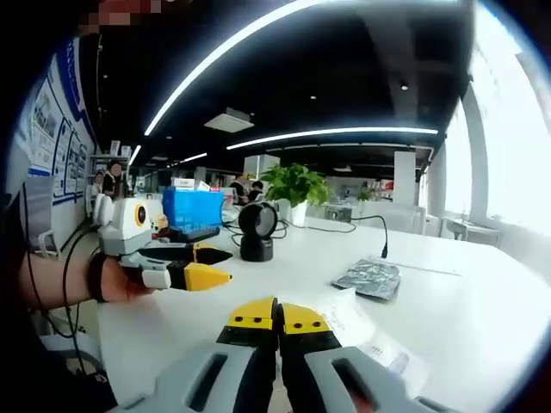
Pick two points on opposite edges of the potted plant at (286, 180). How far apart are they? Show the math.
True size ≈ 25.2 cm
Endpoints: (272, 166), (308, 201)
Size in the image = √((308 - 272)² + (201 - 166)²) = 50 px
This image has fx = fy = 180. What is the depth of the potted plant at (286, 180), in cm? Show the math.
Depth = focal length × true size / size in the image = 180 × 25.2 / 50 = 90.7 cm
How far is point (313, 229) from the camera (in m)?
0.834
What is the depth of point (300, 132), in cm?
421.1
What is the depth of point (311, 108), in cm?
326.1
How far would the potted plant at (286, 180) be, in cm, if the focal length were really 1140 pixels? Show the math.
Depth = focal length × true size / size in the image = 1140 × 25.2 / 50 = 574.6 cm
